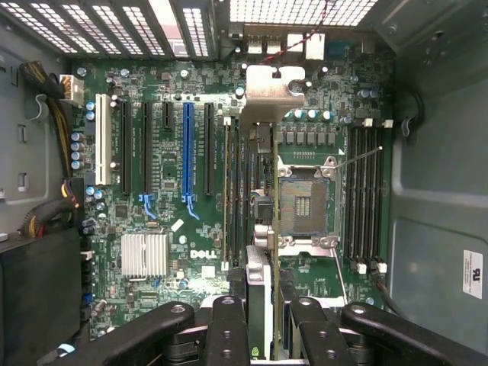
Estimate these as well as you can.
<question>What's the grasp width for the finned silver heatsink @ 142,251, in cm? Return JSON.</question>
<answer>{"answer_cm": 4.6}</answer>
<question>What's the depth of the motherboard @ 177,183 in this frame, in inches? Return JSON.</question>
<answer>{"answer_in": 11.8}</answer>
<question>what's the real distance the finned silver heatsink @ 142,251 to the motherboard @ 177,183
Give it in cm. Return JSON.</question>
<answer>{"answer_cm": 7.5}</answer>
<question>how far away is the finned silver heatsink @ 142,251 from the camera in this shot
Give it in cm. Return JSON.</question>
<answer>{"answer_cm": 29.5}</answer>
